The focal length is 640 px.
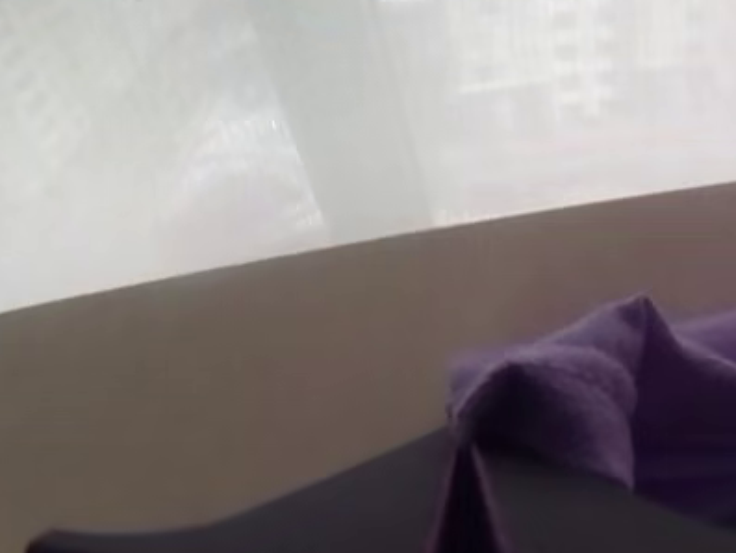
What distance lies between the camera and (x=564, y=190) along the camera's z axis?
1.521 ft

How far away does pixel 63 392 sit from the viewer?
24.6cm

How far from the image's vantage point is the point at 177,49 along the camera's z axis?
43.3 centimetres

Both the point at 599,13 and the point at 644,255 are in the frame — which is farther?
the point at 599,13

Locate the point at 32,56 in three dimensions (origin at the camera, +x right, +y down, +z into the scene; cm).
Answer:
(-26.9, -16.9, 43.3)

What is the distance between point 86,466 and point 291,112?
0.312 metres

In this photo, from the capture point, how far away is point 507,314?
21.3 cm

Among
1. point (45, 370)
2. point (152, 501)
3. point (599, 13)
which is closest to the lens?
point (152, 501)

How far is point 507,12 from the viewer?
15.51 inches

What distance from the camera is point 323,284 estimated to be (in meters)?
0.248

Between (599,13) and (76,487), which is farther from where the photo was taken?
(599,13)

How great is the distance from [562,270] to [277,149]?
306 mm

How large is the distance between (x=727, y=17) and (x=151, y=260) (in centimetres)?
50.2

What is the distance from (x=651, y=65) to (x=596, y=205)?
0.741 ft

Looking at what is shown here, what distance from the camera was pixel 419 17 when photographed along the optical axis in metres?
0.406

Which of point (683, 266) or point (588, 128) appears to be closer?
point (683, 266)

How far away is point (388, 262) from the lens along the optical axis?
247 mm

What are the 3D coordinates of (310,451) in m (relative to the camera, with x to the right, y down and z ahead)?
(-0.019, 0.054, 0.195)

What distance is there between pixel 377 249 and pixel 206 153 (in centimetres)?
27.4

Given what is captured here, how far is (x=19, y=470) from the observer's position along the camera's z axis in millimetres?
222

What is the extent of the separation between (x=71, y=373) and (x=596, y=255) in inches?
8.63

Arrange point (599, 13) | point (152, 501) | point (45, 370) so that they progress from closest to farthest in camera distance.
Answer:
point (152, 501), point (45, 370), point (599, 13)

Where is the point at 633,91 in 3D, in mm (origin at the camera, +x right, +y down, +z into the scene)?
(183, -131, 409)
